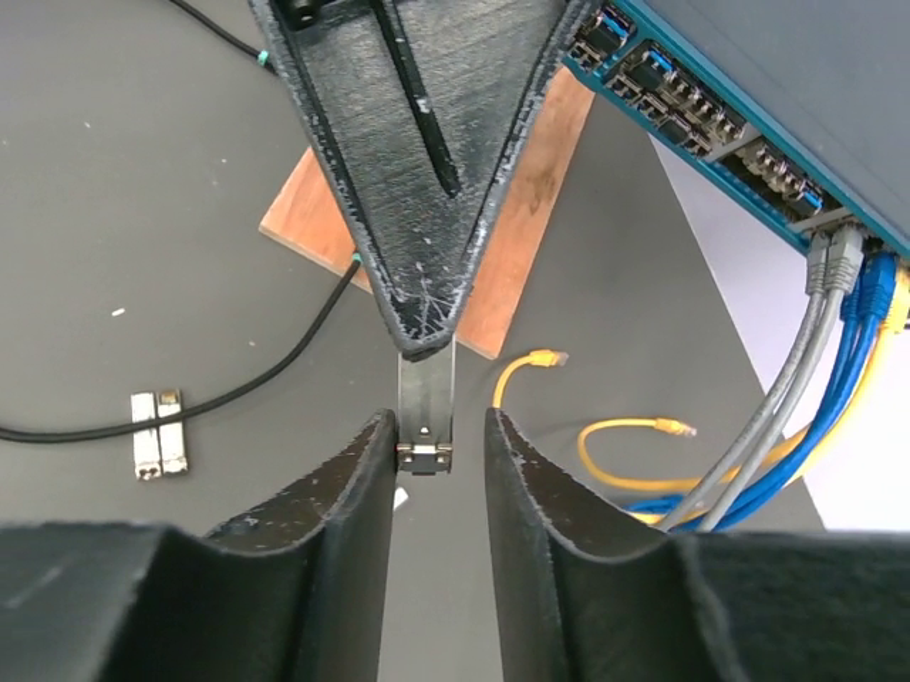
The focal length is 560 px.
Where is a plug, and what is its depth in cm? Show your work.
Pixel: (424, 405)
Edge pixels: (424, 474), (426, 359)
Span in pixels = sqrt((426 - 424)^2 + (474 - 359)^2) = 115 px
Actual span: about 2.9 cm
Depth = focal length * actual span / span in pixels = 560 * 2.9 / 115 = 14.1 cm
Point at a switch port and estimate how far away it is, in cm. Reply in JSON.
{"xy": [707, 117], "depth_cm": 23.1}
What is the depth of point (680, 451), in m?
0.56
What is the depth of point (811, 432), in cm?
26.6
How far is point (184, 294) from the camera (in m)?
0.40
